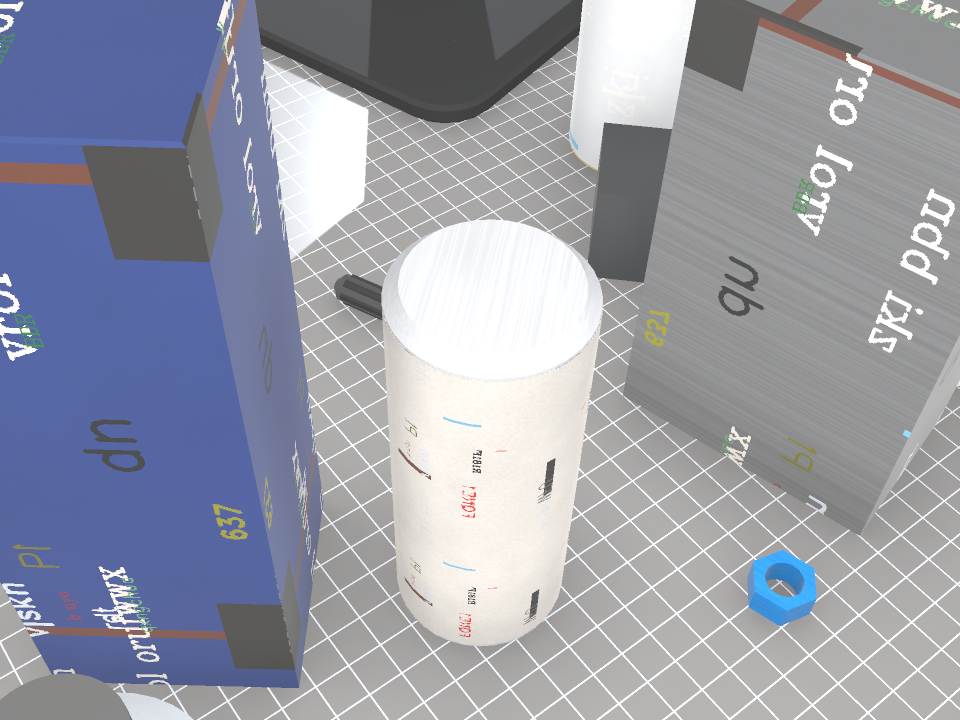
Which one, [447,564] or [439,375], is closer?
[439,375]

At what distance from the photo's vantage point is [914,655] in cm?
35.6

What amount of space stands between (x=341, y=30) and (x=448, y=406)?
34.7cm

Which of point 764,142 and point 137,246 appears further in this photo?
point 764,142

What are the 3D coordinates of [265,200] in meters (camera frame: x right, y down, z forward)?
(-0.050, -0.037, 0.265)

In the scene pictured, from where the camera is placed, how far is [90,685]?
22.1 centimetres

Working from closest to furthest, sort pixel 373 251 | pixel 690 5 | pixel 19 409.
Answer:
pixel 19 409, pixel 690 5, pixel 373 251

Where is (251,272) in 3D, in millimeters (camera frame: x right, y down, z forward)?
(-50, -19, 251)

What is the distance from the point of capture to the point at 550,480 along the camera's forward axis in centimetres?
29.4

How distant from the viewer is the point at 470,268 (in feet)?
0.90

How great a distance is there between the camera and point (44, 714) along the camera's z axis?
0.22 meters

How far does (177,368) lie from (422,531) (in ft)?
0.34

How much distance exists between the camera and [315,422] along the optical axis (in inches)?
16.19

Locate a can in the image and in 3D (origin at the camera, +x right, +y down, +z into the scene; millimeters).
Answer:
(486, 421), at (2, 14, 267)

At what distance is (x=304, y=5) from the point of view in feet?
1.89

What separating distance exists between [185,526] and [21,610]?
6.8 centimetres

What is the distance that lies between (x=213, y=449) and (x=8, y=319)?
53mm

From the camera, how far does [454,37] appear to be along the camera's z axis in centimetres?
55.9
